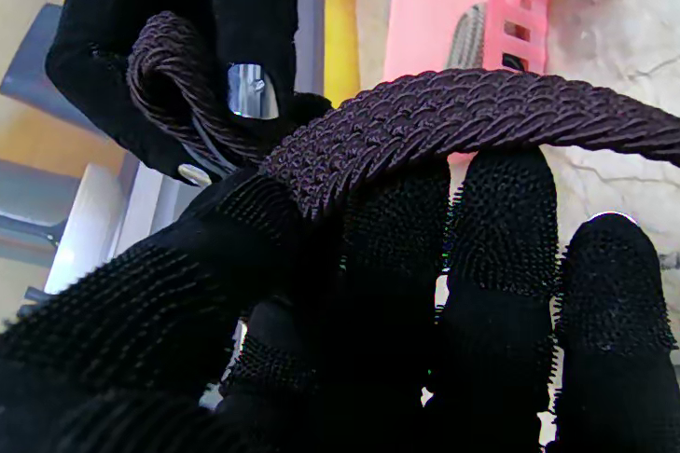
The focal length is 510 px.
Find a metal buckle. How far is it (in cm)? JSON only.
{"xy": [250, 90], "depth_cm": 13.2}
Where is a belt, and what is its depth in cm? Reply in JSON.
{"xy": [464, 116], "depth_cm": 9.1}
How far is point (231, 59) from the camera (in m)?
0.133
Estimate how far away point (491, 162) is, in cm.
9.5
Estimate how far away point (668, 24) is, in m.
0.272
